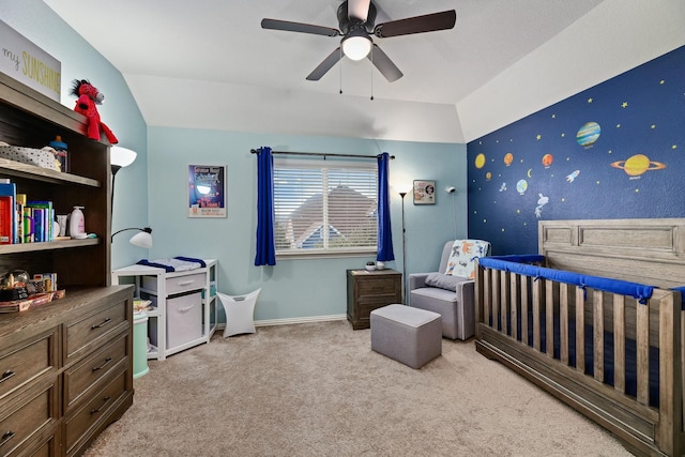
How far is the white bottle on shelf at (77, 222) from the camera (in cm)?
181.2
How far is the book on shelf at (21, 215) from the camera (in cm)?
147.1
